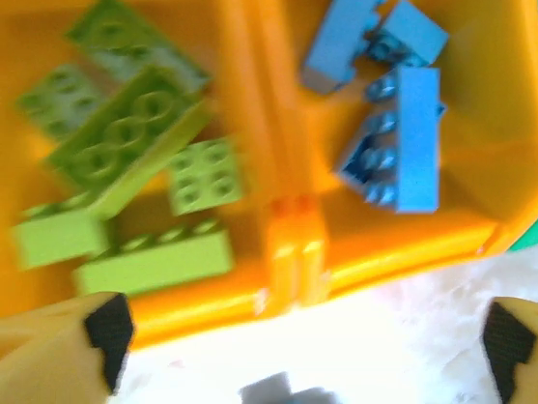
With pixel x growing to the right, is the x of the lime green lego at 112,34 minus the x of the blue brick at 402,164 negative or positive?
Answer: negative
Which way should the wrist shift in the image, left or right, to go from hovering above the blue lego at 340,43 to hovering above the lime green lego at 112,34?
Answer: left
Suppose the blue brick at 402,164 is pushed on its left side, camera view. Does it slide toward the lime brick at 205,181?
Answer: no
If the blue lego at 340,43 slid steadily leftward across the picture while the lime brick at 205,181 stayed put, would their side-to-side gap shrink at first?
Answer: yes
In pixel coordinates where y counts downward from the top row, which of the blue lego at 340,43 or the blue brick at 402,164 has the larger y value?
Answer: the blue brick
